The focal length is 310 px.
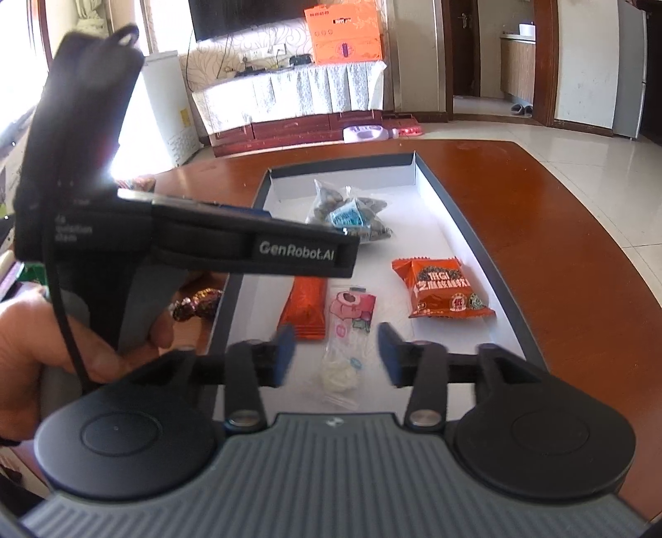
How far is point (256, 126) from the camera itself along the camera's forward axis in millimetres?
1817

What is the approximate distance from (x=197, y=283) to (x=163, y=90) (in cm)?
202.2

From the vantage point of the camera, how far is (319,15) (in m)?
1.323

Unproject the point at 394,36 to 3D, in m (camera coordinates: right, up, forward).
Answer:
(0.391, 1.475, 1.671)

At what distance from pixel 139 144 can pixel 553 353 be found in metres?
2.229

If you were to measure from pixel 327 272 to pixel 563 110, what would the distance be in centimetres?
287.6

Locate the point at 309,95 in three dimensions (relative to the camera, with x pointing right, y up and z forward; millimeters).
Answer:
(-165, 940, 1654)

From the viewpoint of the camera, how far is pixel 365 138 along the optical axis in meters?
1.671

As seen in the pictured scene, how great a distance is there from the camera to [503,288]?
154mm

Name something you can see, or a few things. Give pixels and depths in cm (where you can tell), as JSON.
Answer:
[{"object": "tray", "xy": [444, 230], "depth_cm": 25.0}, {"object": "pink candy packet", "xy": [350, 327]}]

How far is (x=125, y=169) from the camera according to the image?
1762 millimetres

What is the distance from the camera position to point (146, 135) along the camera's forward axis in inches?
63.23

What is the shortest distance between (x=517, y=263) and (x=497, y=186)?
0.143m

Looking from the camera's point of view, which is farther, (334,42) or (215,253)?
(334,42)

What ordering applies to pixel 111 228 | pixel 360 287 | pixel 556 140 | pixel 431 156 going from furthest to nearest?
pixel 556 140
pixel 431 156
pixel 360 287
pixel 111 228

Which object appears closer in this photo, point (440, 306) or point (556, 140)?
point (440, 306)

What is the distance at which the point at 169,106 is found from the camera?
169.8cm

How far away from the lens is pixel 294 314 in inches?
7.70
